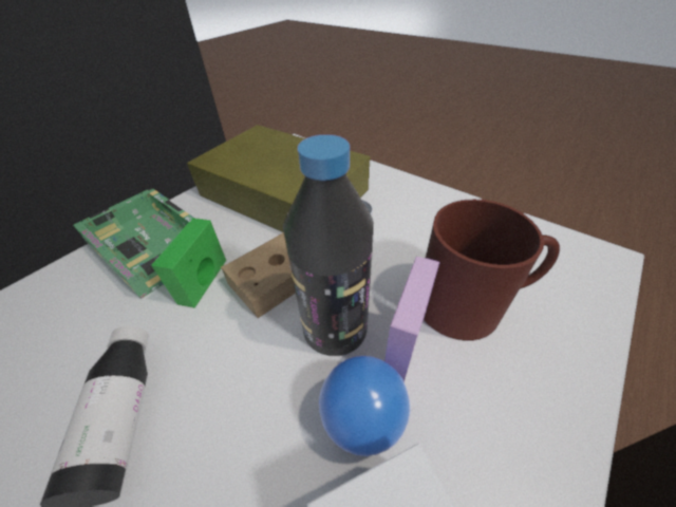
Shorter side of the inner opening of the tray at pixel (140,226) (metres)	0.085m
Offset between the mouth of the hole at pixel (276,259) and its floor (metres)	0.016m
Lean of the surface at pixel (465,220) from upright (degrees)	0°
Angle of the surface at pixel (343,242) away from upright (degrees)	27°
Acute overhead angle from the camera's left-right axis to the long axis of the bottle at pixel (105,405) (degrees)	79°
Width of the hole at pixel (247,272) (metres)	0.018m
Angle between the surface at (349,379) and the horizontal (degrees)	22°
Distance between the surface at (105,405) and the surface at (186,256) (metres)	0.137m
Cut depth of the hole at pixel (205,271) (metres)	0.018m
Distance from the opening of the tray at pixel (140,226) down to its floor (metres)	0.024m
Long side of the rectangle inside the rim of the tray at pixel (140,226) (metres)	0.126m
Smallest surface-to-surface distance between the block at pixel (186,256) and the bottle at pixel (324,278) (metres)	0.119m
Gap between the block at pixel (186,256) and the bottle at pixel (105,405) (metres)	0.046m
